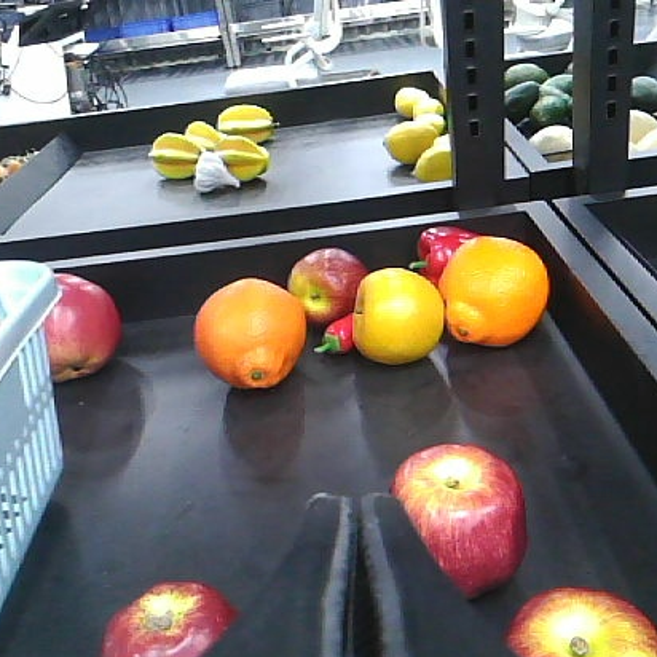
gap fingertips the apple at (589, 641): 23.2 cm
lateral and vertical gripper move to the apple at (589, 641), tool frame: right 9.4 cm, down 14.9 cm
